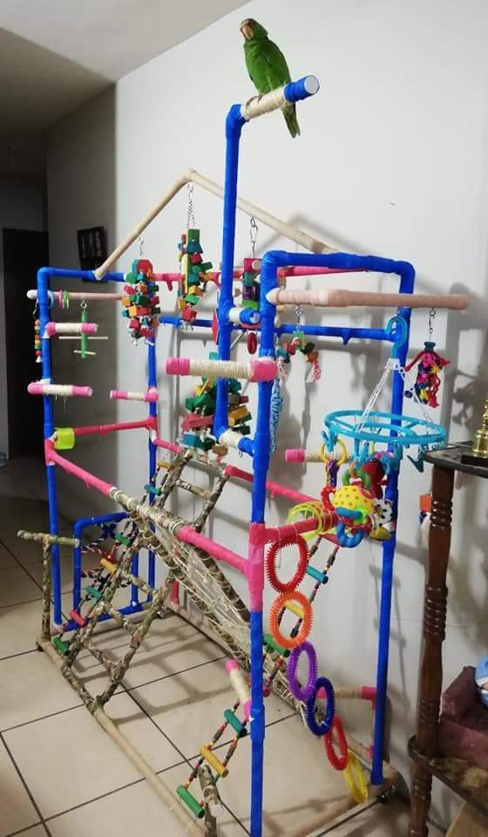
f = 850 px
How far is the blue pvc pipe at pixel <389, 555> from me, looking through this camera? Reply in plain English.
Estimated at 1.87 m.
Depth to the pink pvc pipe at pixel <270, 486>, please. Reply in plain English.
Approximately 2.17 m.
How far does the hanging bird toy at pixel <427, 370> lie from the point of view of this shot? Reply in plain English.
Estimated at 1.75 m.
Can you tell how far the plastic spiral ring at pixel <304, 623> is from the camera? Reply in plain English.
It's 1.65 m away.
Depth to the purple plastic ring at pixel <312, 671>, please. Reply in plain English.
1.84 m from the camera.
